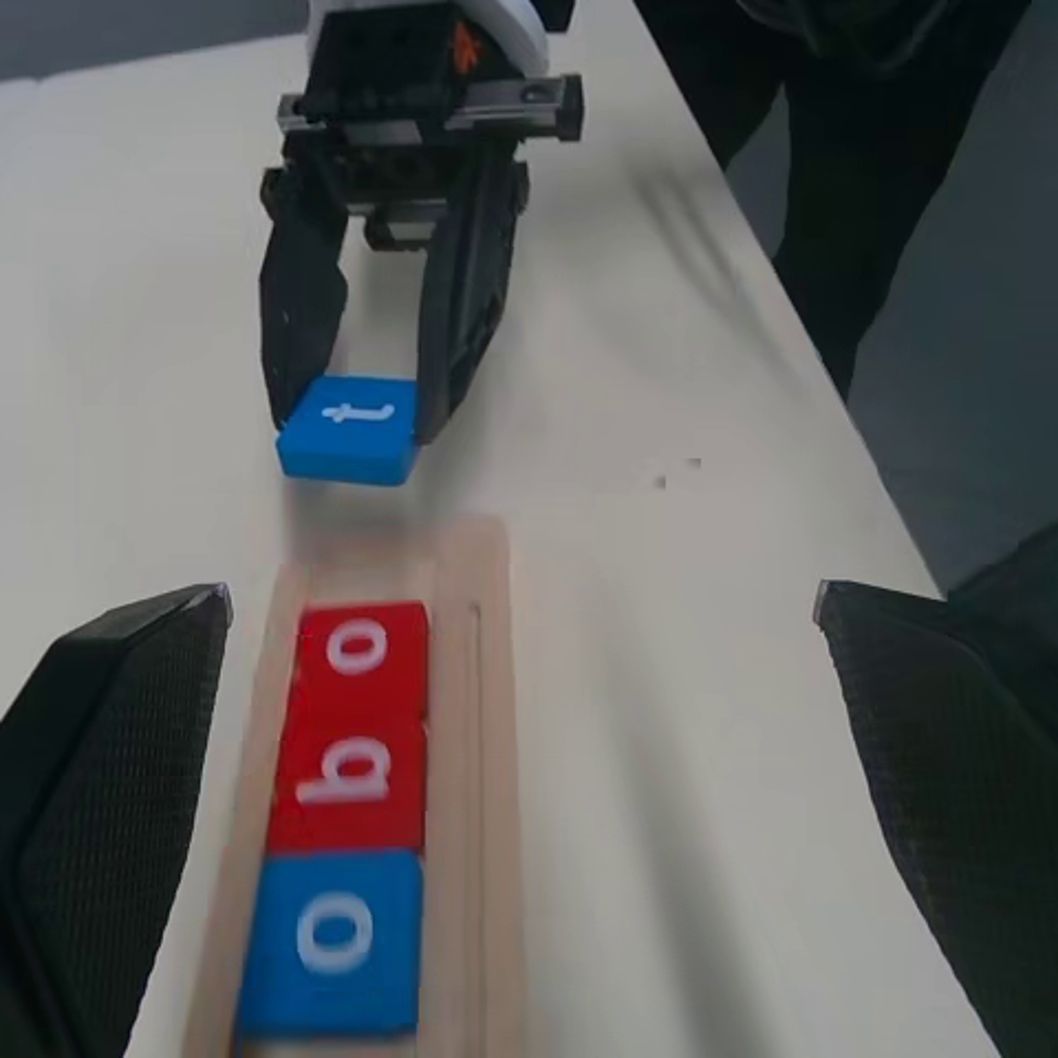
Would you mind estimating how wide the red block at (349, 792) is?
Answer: ~31 millimeters
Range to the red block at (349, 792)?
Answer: ~177 millimeters
